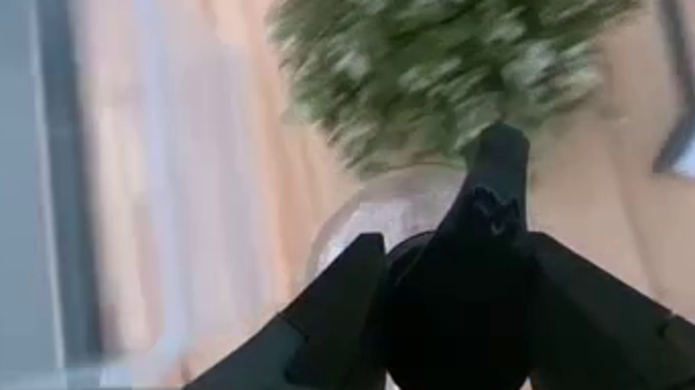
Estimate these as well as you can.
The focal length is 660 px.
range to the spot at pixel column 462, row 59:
26 cm.
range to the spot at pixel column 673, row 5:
40 cm.
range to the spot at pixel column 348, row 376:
6 cm.
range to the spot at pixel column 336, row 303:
8 cm.
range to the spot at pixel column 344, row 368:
6 cm.
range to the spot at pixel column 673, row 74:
40 cm.
